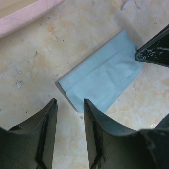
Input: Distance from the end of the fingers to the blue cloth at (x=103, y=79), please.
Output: 7.2 cm
